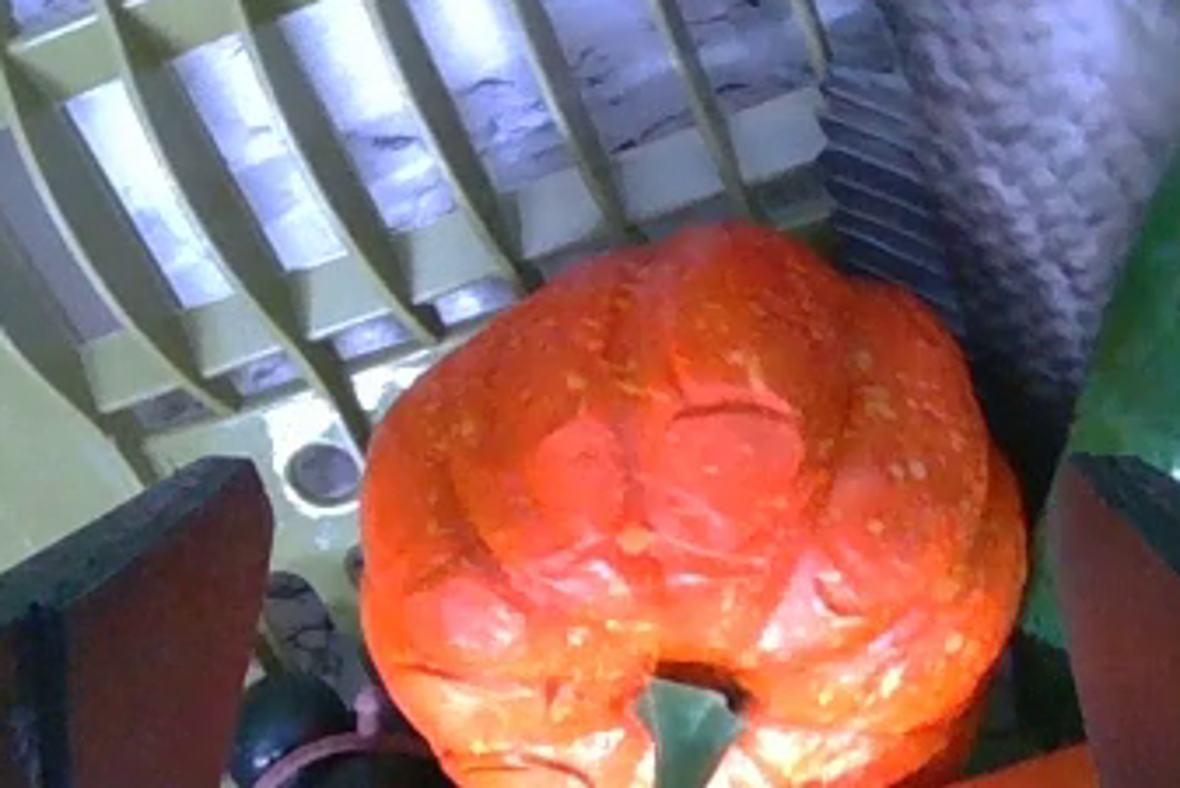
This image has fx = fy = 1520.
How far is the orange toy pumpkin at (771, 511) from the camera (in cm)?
17.3
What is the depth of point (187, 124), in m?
0.20
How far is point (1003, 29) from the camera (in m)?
0.16
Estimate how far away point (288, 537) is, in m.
0.23
